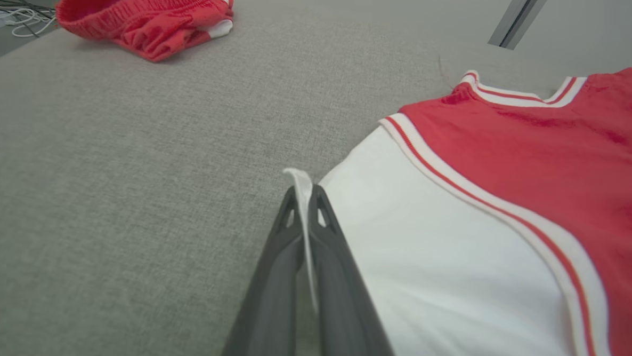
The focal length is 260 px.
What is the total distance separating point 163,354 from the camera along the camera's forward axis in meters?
0.092

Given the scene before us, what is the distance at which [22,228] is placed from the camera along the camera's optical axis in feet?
0.357

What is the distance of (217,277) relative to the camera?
0.108 metres

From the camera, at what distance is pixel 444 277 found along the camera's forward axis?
0.107 m

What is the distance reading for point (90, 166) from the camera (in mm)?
131

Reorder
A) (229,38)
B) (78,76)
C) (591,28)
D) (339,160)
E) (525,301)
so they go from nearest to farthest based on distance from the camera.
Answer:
(525,301) → (339,160) → (78,76) → (229,38) → (591,28)

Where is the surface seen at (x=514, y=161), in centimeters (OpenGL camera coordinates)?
(11.8, 1.0, -15.3)

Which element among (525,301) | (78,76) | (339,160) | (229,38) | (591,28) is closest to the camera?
(525,301)

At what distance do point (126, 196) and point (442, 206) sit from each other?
156 mm

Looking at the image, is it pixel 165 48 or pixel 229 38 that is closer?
pixel 165 48

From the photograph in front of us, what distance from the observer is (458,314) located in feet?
0.327

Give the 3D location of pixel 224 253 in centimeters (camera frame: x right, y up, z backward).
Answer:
(-4.0, -3.3, -11.4)

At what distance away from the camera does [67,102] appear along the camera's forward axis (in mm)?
158

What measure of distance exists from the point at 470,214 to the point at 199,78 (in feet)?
0.629

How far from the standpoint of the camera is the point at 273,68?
7.96 inches

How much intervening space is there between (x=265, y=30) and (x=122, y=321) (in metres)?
0.253

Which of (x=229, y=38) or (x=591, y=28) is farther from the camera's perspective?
(x=591, y=28)

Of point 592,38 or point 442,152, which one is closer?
point 442,152

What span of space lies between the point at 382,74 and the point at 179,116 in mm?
156

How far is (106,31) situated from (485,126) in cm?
28.8

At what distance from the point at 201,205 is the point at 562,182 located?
19.4 centimetres

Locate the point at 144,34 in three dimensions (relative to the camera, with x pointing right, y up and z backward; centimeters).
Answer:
(-12.6, 10.6, -18.6)

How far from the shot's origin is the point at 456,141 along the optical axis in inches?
6.34
